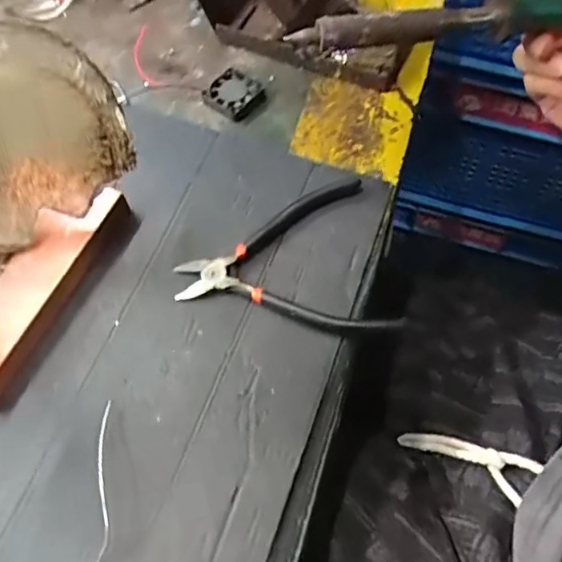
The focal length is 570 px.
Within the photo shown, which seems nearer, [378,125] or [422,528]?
[422,528]

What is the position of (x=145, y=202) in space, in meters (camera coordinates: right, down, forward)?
(-0.101, -0.058, 0.421)

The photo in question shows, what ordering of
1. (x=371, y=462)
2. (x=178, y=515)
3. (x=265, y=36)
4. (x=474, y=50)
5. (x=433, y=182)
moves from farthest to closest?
(x=433, y=182) > (x=474, y=50) > (x=265, y=36) > (x=371, y=462) > (x=178, y=515)

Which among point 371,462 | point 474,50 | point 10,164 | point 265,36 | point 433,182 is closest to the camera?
point 10,164

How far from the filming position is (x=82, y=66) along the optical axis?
313 mm

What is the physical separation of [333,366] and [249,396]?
0.058 m

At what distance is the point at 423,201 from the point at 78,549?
74.8 cm

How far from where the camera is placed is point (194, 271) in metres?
0.398

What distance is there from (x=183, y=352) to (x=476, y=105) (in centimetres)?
55.4

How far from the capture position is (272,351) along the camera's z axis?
0.372 metres

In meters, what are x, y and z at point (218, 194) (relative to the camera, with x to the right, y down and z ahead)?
(-0.048, -0.066, 0.432)

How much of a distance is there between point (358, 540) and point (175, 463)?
14.0 centimetres

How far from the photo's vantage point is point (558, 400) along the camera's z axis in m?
0.434

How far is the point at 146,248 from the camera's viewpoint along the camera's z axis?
1.366ft

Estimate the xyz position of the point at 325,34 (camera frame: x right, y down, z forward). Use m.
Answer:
(0.028, -0.154, 0.355)

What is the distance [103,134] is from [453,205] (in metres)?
0.682

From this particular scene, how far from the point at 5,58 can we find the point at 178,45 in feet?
0.866

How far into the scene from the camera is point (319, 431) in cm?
34.9

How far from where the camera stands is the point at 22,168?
1.205 ft

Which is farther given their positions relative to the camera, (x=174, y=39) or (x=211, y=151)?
(x=174, y=39)

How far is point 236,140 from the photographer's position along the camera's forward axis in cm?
45.6

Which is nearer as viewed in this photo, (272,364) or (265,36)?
(272,364)

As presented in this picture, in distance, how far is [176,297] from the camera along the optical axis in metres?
0.391
